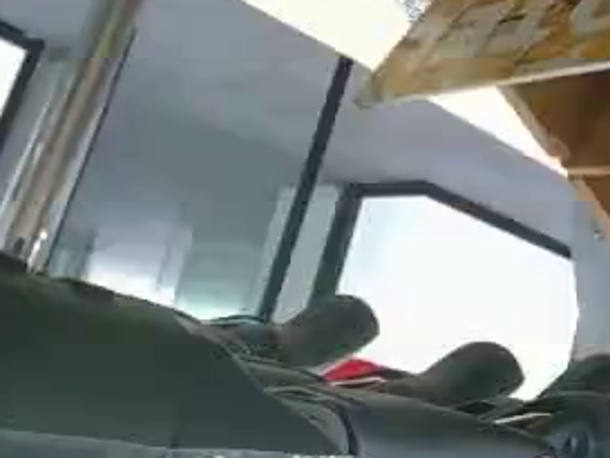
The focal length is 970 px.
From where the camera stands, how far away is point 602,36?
9.0 cm

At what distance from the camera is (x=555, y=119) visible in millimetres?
164

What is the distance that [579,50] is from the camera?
0.091 m

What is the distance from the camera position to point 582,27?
0.307 feet
